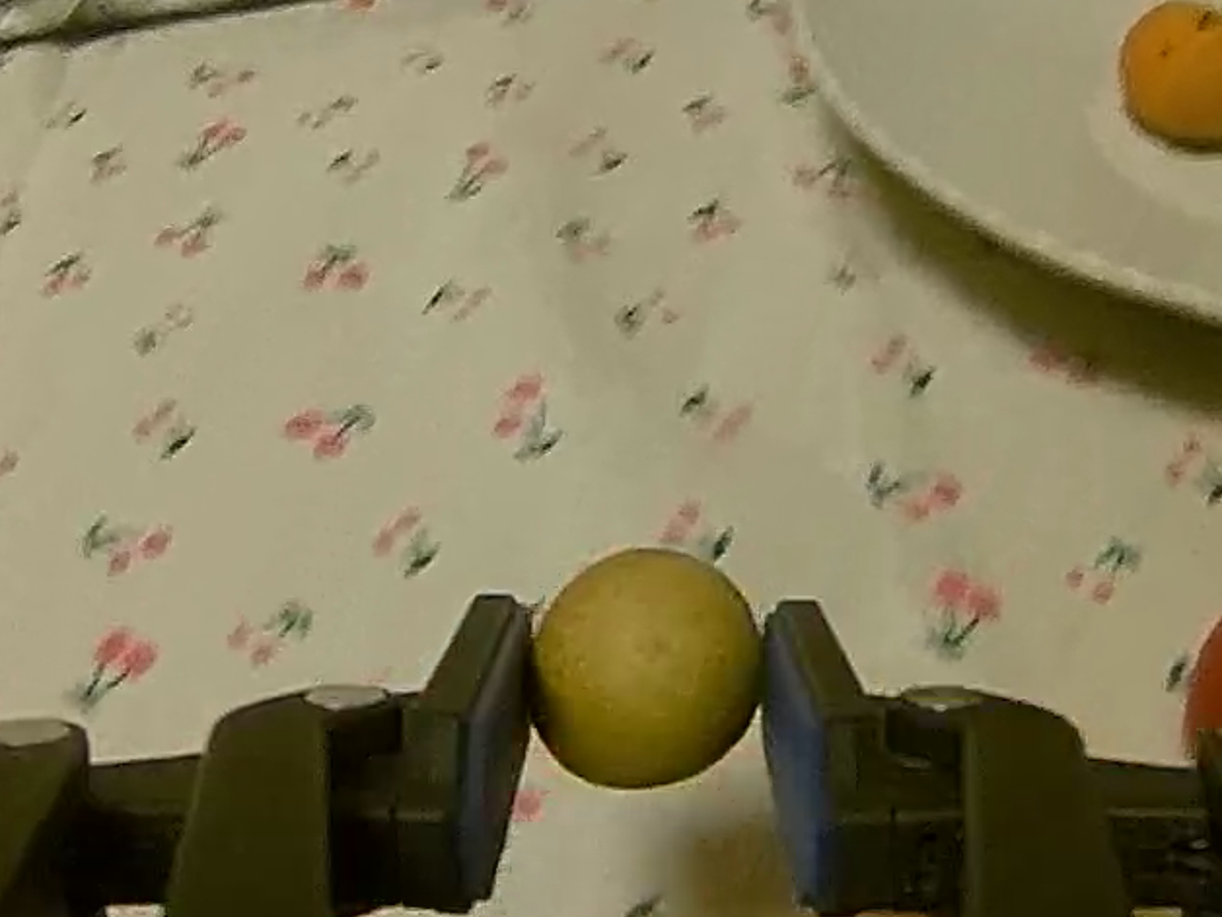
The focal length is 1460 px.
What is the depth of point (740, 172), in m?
0.339
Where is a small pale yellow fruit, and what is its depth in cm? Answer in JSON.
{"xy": [650, 657], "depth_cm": 14.0}
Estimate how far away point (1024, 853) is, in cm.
8.2
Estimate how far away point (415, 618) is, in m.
0.252
